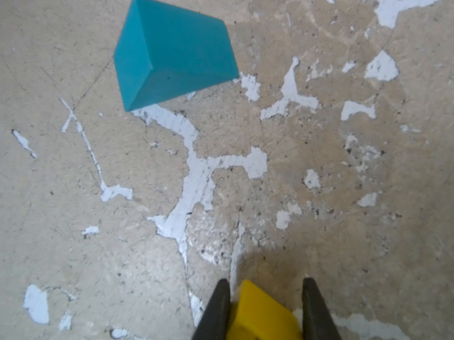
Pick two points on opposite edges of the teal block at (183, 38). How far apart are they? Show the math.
Actual span ≈ 5.5 cm
Edge pixels: (113, 59), (225, 27)
Span in the image = √((225 − 113)² + (59 − 27)²) = 116 px
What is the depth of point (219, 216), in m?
0.108
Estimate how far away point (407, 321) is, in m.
0.100
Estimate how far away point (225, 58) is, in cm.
11.0
